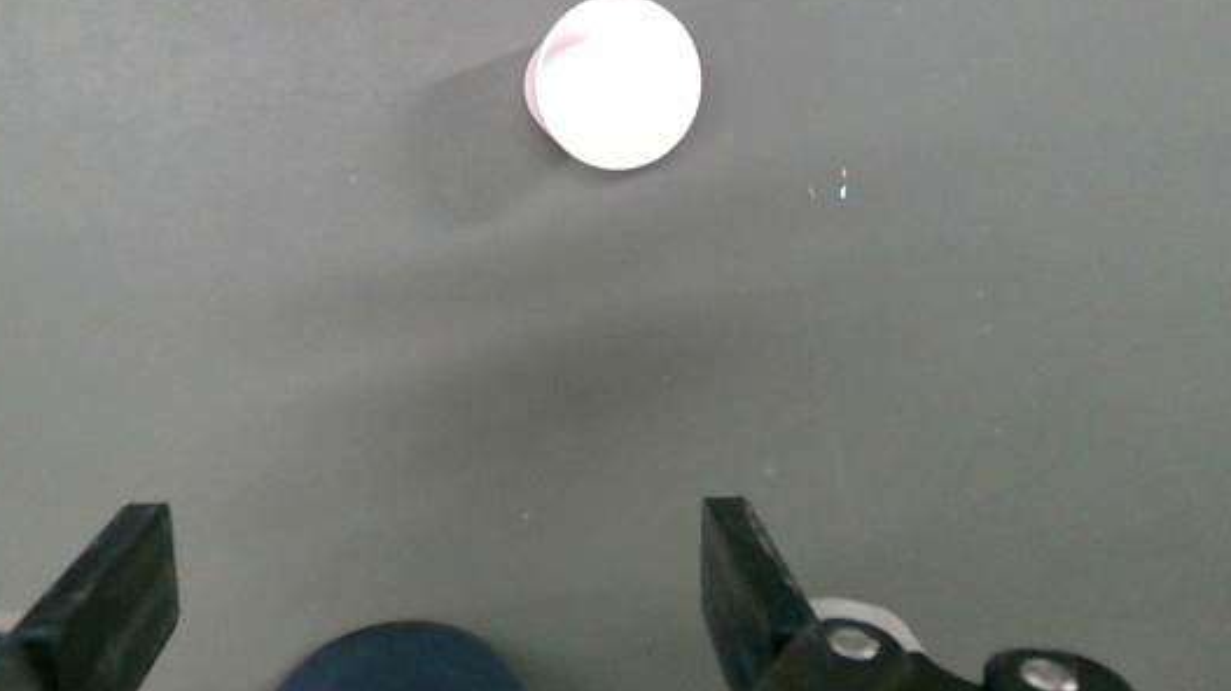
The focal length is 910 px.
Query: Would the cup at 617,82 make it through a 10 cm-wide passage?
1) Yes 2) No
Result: 1)
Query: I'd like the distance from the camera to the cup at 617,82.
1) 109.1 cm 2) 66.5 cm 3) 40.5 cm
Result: 3)
